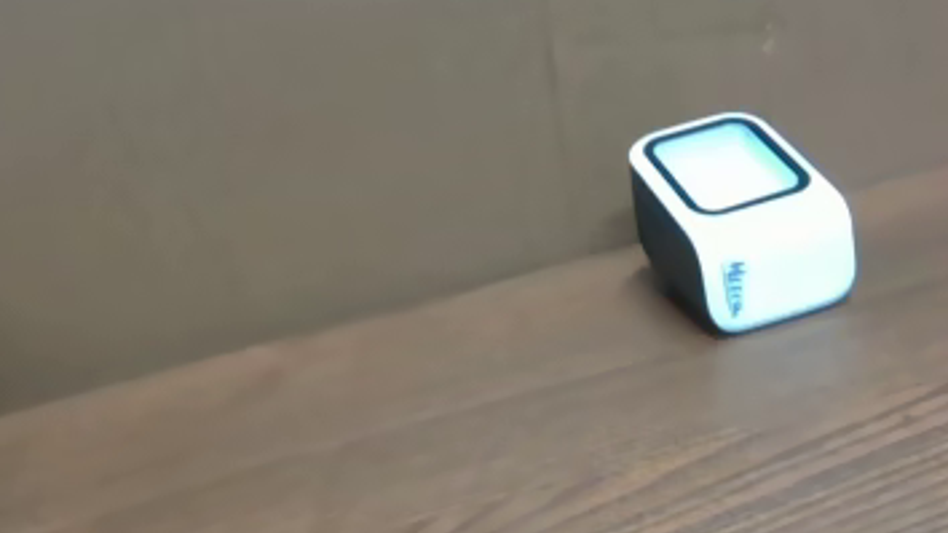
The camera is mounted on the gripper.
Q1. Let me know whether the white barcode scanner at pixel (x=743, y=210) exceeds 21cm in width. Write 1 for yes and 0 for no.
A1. 0

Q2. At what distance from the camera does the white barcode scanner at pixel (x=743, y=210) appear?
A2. 47.7cm

